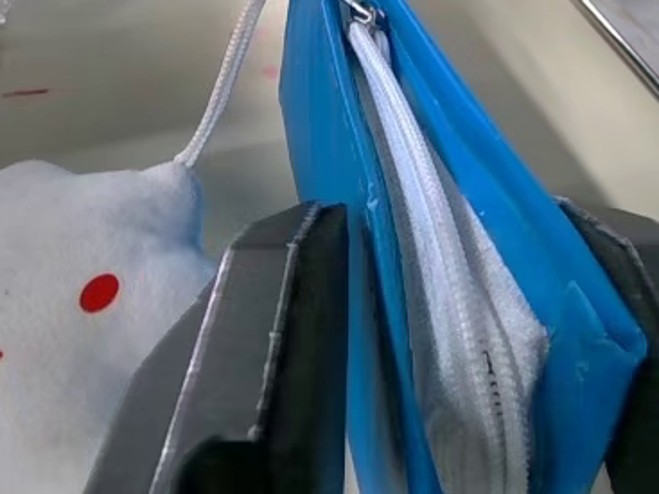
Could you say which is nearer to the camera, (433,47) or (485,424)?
(485,424)

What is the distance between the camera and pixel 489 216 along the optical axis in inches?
3.46

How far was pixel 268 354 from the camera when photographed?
0.063 metres

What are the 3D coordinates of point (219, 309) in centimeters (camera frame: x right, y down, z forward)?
(-1.0, 0.6, 6.8)

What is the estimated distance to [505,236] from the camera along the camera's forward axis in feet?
0.276

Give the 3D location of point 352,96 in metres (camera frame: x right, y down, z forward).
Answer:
(0.004, -0.024, 0.112)

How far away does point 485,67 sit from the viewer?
0.765 ft

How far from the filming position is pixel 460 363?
74 mm

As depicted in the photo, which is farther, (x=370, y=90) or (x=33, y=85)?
(x=33, y=85)

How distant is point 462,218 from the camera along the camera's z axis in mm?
91

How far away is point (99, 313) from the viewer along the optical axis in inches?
5.29

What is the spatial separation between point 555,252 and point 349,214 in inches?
1.54

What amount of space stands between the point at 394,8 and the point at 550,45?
0.455 ft

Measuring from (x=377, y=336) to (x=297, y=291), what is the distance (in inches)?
0.93

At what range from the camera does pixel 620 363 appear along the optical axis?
63 millimetres

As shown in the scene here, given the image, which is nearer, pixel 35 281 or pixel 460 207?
pixel 460 207

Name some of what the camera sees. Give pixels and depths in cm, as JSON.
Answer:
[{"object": "white zipper", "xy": [419, 243], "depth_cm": 8.7}]

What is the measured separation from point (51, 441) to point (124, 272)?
0.032m
